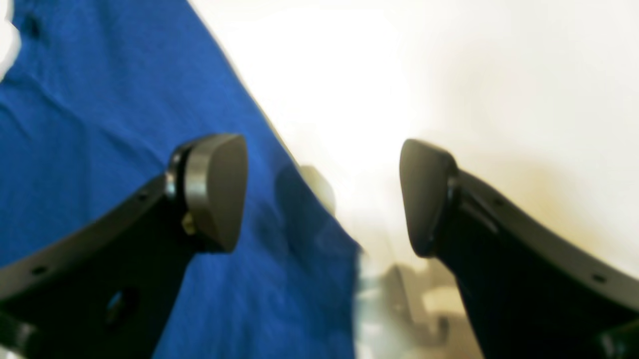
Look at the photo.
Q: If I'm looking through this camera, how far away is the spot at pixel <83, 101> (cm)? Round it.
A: 21 cm
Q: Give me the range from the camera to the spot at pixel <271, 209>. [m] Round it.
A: 0.17 m
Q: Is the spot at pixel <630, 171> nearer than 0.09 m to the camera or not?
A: nope
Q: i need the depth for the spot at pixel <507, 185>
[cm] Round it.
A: 14 cm
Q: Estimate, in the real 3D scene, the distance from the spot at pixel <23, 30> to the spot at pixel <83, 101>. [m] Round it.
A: 0.10 m
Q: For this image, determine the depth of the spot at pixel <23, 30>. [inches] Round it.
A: 9 in
